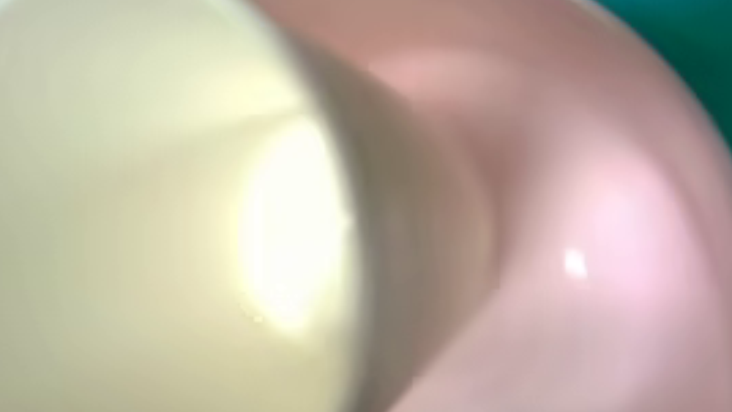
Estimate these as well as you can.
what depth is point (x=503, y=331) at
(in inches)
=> About 6.9 in.
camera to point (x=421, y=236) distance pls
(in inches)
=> Around 4.6 in.
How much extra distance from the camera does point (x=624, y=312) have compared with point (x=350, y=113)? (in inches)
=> 2.7 in, approximately.
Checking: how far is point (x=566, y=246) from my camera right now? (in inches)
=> 6.6 in or so.
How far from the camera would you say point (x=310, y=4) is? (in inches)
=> Point (x=310, y=4) sits about 5.9 in away.
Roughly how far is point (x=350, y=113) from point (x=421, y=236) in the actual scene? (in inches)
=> Looks like 1.0 in.
